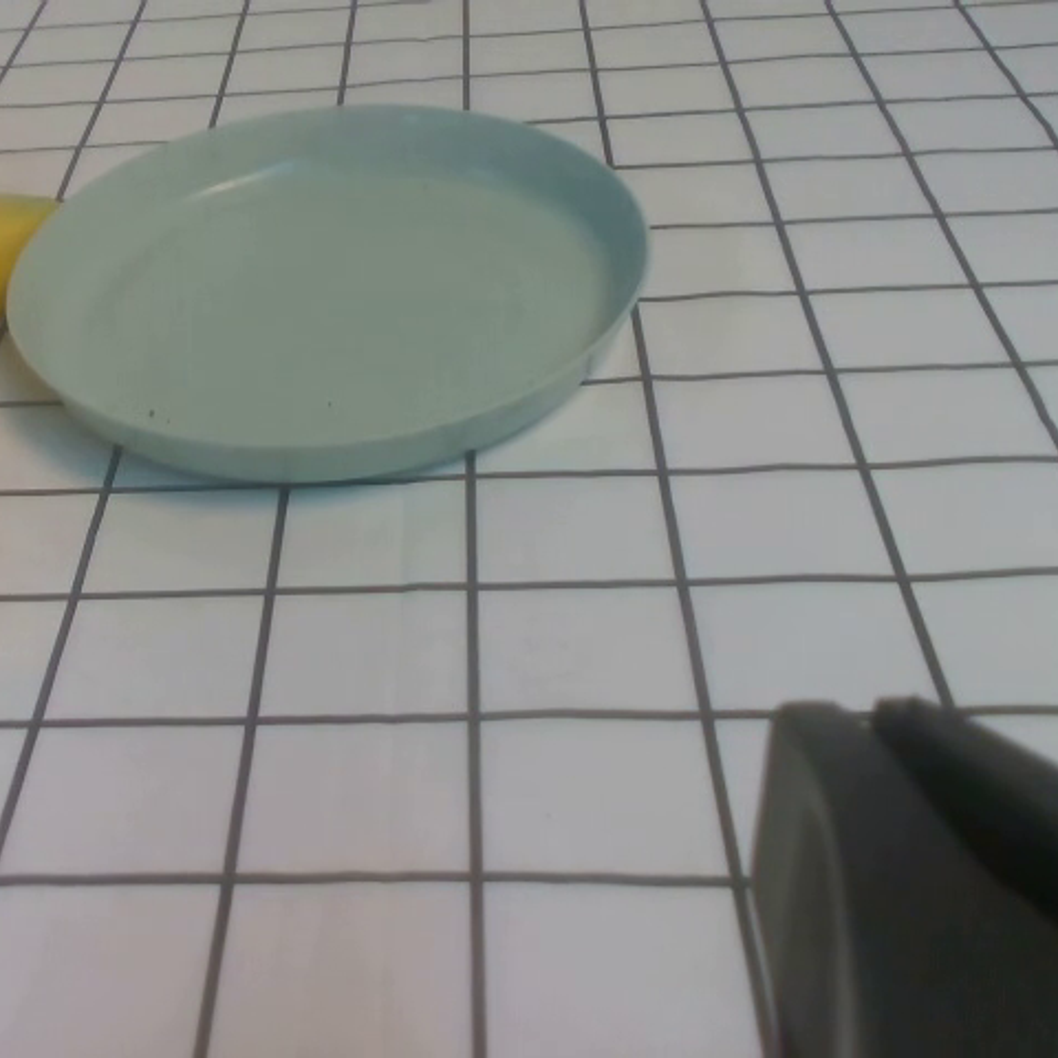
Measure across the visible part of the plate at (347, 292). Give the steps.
True span ~ 18.1 cm
Opposite edges: (7, 312), (643, 277)
Span in pixels = sqrt((643 - 7)**2 + (312 - 277)**2) = 637 px
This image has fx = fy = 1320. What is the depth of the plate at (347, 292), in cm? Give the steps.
Distance from the camera = focal length * true span / span in pixels = 1320 * 18.1 / 637 = 37.5 cm
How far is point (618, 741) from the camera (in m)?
0.28
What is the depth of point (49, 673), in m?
0.30
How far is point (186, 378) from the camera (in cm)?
37.8
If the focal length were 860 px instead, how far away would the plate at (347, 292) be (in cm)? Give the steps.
Distance from the camera = focal length * true span / span in pixels = 860 * 18.1 / 637 = 24.4 cm
